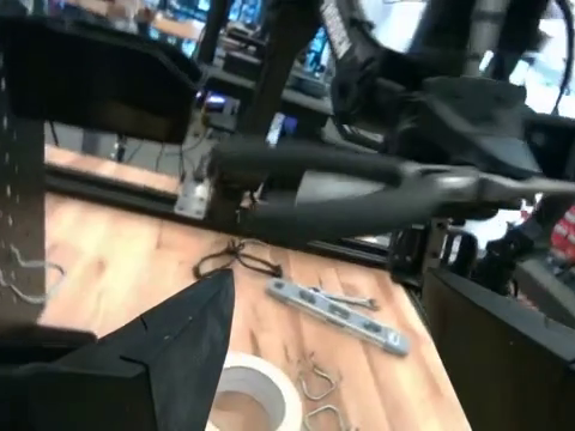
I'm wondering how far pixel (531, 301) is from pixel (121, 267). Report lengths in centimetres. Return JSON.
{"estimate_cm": 288.5}
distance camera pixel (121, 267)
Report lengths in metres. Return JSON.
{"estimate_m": 0.541}
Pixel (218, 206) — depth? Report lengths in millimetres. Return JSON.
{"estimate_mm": 697}
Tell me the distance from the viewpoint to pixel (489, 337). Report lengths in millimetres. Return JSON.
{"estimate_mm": 77}
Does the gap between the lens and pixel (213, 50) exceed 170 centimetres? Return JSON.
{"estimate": false}
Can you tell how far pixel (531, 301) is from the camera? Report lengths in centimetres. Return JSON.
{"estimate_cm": 262.2}
